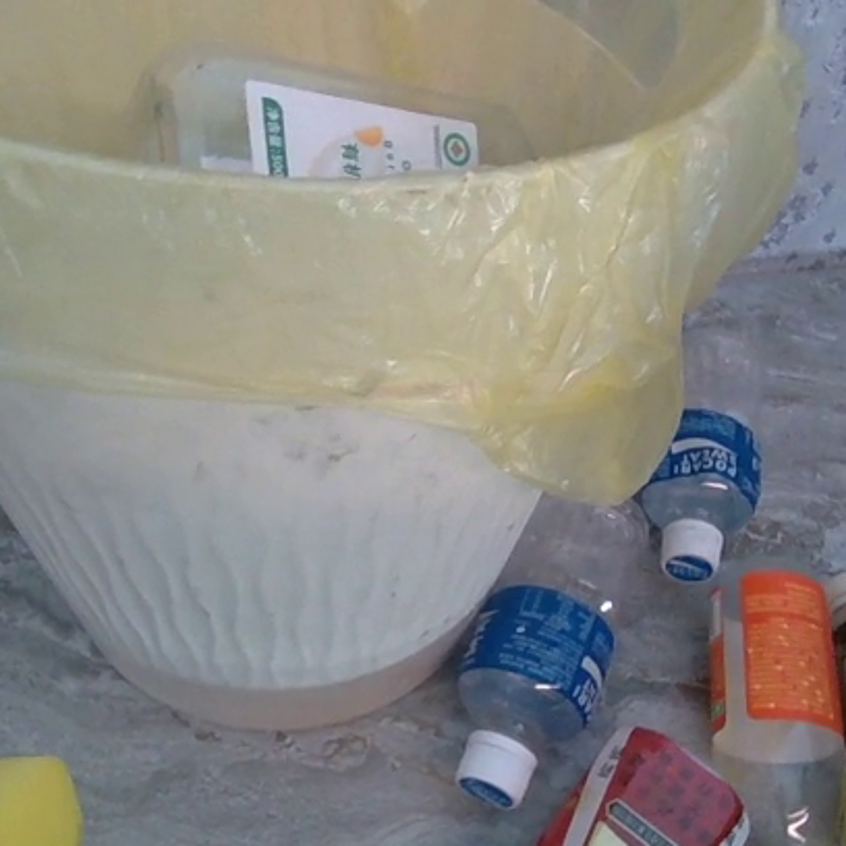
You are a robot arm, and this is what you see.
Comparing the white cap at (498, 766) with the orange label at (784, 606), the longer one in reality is the orange label.
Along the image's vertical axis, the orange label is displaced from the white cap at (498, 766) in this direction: up.
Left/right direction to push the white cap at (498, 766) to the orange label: right.
